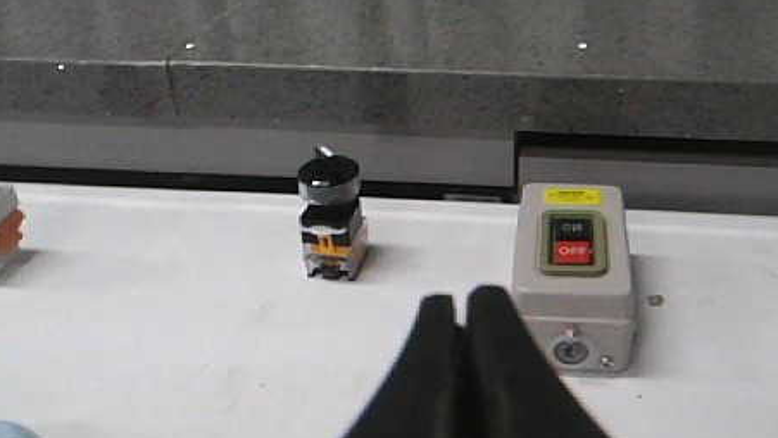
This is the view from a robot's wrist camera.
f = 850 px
Input: In the wrist camera's frame, what's the left/right, up/down and forward/back translation from the black-knobbed selector switch located at [333, 218] to the grey control box located at [575, 295]? I need it in centimeters. Use signs: + is left and up and forward.
Output: (-12.4, -2.8, -7.5)
Input: Does the grey control box located at [575, 295] have a width larger than 3 centimeters? (yes/no)
Output: Yes.
